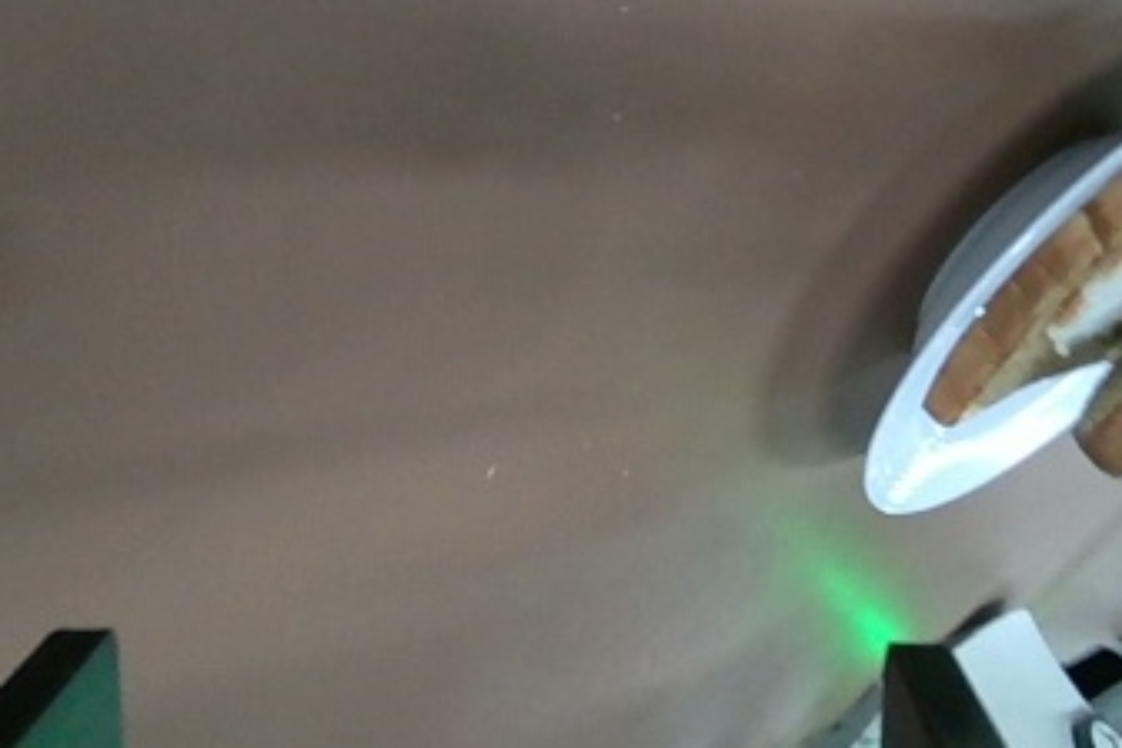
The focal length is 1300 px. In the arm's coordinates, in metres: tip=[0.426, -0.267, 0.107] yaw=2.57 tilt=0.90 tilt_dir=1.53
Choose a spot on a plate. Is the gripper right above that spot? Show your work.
Plate: pixel (936, 455)
Where the gripper would land: (175, 171)
Error right in the picture ~ 0.229 m
Error up in the picture ~ -0.265 m
Picture right, in the arm's axes = (cos(yaw), sin(yaw)) = (cos(2.57), sin(2.57)) = (-0.841, 0.541)
Picture up, in the arm's axes = (-sin(yaw), cos(yaw)) = (-0.541, -0.841)
Move = error right * picture right + error up * picture up = 0.229 * (-0.841, 0.541) + (-0.265) * (-0.541, -0.841) = (-0.049, 0.347) m
Target = tip + move = (0.426, -0.267) + (-0.049, 0.347) = (0.377, 0.080) m
Distance to move = sqrt((-0.049)**2 + 0.347**2) = 0.350 m
Lined up (within 0.02 m)? 0.350 >= 0.02, so no
